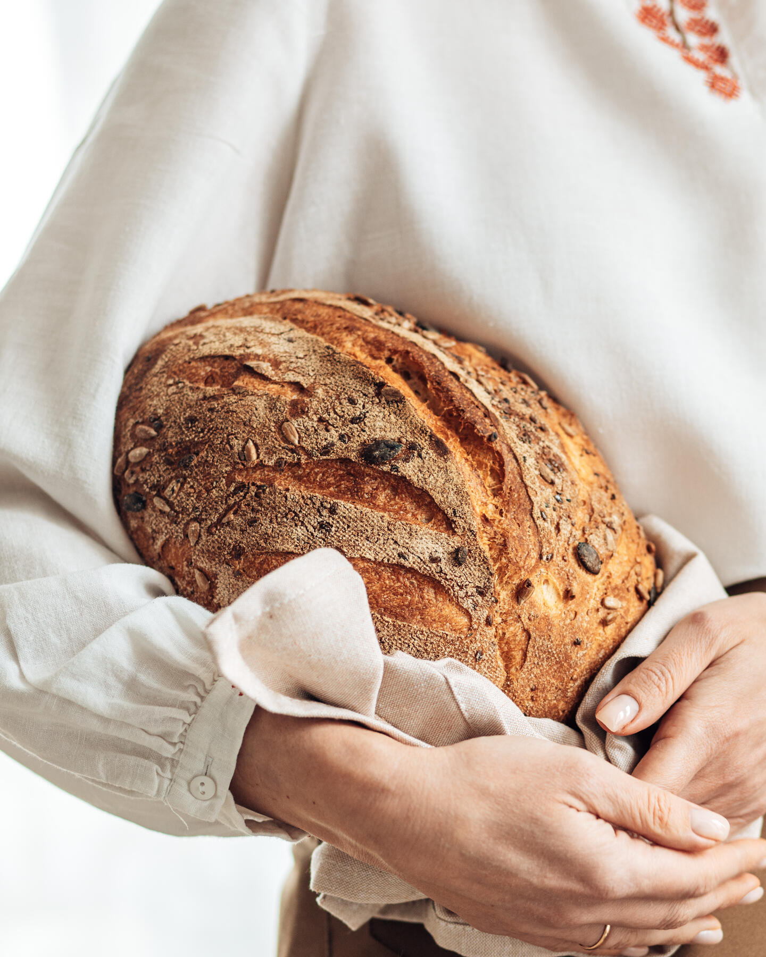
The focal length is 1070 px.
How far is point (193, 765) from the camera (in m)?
0.425
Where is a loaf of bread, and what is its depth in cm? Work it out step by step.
Location: (382, 485)
Endpoints: (129, 370), (646, 604)
Apparent size = √((646 - 129)² + (604 - 370)²) = 567 px
Real size ≈ 24.0 cm
Distance = focal length × real size / apparent size = 1070 × 24.0 / 567 = 45.3 cm
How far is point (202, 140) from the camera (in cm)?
52.2
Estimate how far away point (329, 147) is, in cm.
55.0
